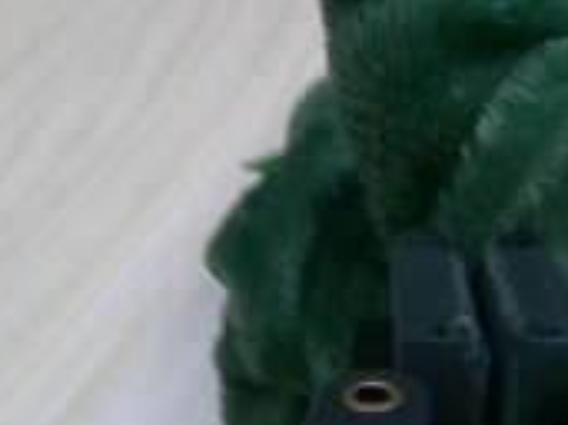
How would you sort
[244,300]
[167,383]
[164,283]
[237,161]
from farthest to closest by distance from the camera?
1. [237,161]
2. [164,283]
3. [167,383]
4. [244,300]

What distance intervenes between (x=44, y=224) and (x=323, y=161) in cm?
13.4

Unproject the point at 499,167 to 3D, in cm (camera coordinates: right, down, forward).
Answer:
(3.0, -0.6, 9.8)

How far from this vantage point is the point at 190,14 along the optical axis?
0.317 m

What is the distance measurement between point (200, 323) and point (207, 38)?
0.131m

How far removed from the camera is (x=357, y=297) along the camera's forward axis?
142 mm

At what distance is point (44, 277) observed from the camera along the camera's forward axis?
24.8cm

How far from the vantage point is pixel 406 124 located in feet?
0.361

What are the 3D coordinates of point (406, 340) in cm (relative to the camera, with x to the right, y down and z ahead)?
(1.4, 1.4, 7.8)

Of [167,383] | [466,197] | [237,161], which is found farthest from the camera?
[237,161]

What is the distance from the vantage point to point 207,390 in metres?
0.217

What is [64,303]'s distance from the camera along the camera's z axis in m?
0.241

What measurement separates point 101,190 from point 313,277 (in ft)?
0.446

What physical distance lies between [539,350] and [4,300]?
0.673ft

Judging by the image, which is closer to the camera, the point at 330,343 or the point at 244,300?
the point at 330,343

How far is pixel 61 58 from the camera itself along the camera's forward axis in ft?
1.013

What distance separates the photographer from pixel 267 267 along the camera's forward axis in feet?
0.520

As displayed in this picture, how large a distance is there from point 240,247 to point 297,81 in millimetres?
133

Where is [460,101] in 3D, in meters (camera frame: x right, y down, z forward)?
(0.026, -0.016, 0.105)

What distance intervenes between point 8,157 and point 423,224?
0.205m

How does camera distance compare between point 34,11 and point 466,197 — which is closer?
point 466,197

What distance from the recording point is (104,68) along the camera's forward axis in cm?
30.3

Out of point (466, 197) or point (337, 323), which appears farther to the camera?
point (337, 323)
